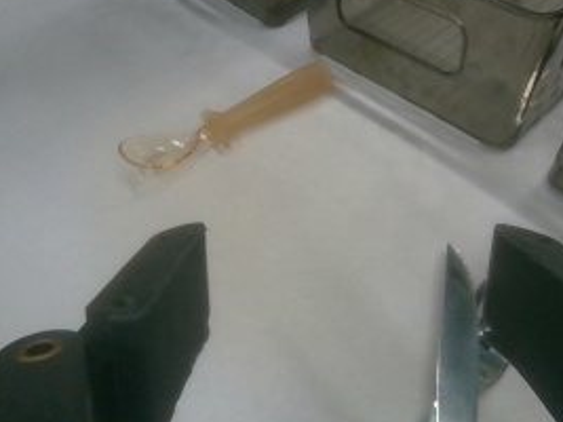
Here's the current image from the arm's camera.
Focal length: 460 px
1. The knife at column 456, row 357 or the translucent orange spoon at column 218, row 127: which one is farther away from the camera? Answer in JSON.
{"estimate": "translucent orange spoon"}
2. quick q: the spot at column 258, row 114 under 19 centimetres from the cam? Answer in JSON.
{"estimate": false}
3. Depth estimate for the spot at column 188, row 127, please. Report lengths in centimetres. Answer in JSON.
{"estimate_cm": 27.8}
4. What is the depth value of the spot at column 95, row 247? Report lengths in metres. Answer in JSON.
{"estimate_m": 0.232}
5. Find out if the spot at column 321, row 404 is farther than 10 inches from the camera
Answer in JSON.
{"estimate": false}
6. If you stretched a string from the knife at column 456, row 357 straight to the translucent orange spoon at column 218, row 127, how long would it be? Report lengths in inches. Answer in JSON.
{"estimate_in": 6.8}
